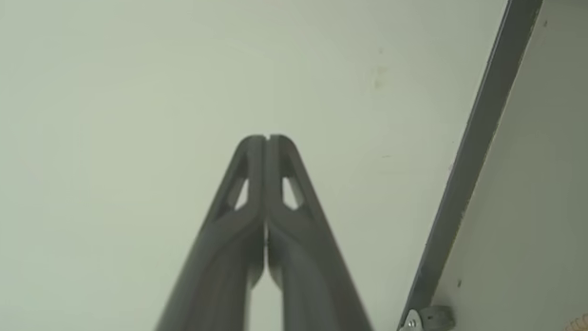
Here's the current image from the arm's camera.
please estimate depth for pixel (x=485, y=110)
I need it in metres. Roughly 0.701 m
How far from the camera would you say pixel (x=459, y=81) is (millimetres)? Roughly 665 mm
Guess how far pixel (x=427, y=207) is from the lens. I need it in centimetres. Roughly 79.8 cm
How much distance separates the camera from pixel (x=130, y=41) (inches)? Roughly 21.1 in
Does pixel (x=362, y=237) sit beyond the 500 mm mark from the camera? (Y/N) Y
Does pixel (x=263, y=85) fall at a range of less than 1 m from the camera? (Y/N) Y
